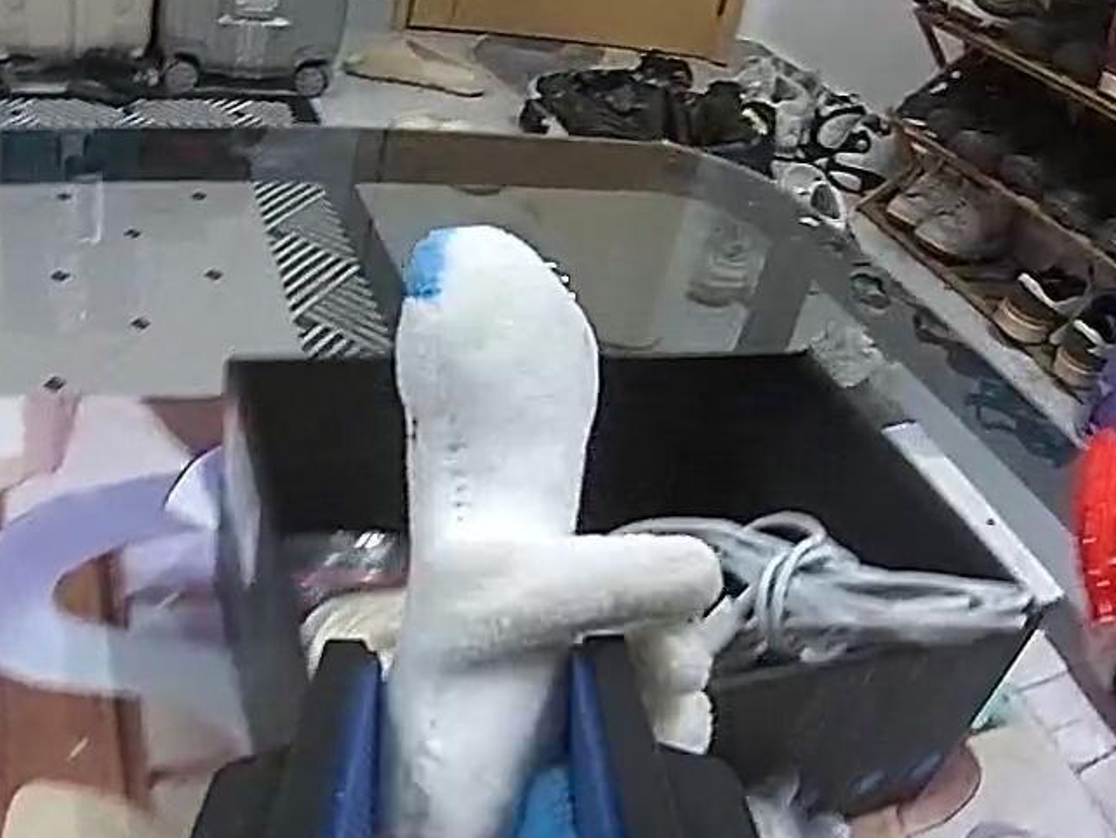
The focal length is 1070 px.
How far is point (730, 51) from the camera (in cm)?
269.8
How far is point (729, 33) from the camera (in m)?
2.70
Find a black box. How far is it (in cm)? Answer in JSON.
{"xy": [692, 435], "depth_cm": 31.5}
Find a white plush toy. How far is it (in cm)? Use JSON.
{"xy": [499, 364], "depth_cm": 12.8}
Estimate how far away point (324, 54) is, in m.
1.89
